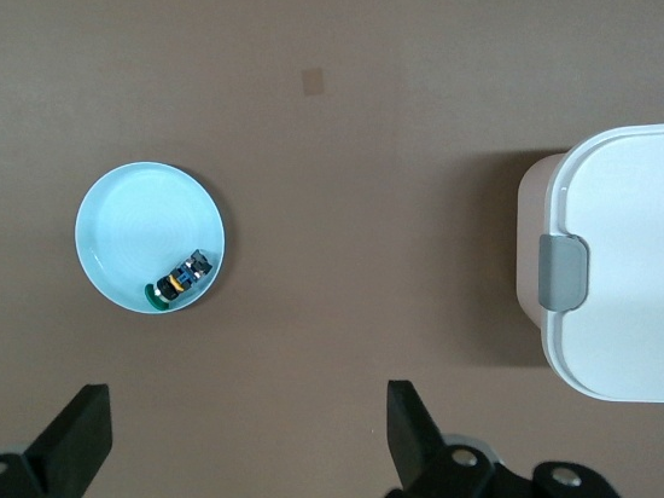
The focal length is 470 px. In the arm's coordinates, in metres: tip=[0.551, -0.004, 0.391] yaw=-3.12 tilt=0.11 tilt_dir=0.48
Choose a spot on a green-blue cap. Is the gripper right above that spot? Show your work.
Green-blue cap: at (178, 278)
Going straight down, the gripper lands at: (305, 219)
Error right in the image ≈ -0.146 m
Error up in the image ≈ -0.062 m
Image right, in the arm's axes = (cos(yaw), sin(yaw)) = (cos(-3.12), sin(-3.12)) = (-1.000, -0.022)
Image up, in the arm's axes = (-sin(yaw), cos(yaw)) = (0.022, -1.000)
Move = error right · image right + error up · image up = -0.146 · (-1.000, -0.022) + (-0.062) · (0.022, -1.000) = (0.145, 0.065) m
Target = tip + move = (0.551, -0.004) + (0.145, 0.065) = (0.696, 0.061) m
Distance to move = √(0.145² + 0.065²) = 0.159 m
Lined up (within 0.02 m)? 0.159 ≥ 0.02, so no
